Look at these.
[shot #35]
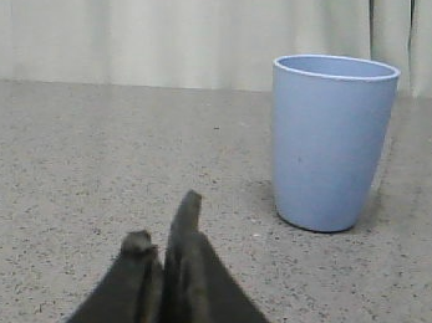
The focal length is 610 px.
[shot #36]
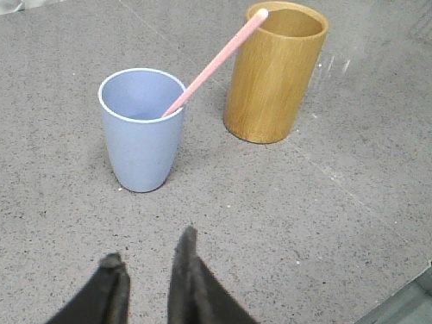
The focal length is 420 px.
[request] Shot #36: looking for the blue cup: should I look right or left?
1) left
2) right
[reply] 1)
